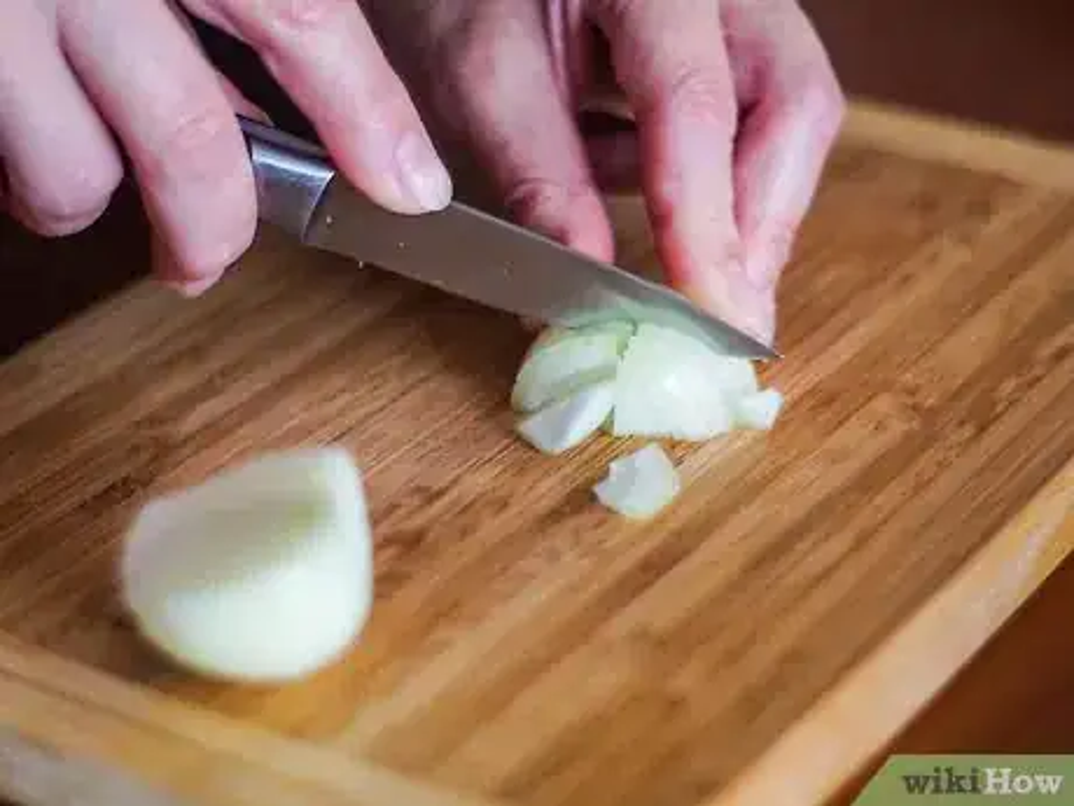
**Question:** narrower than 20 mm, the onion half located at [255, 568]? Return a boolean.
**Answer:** False

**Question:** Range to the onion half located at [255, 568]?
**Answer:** 529 mm

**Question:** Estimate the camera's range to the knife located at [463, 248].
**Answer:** 594 mm

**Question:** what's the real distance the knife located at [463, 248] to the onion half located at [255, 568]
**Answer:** 100 mm

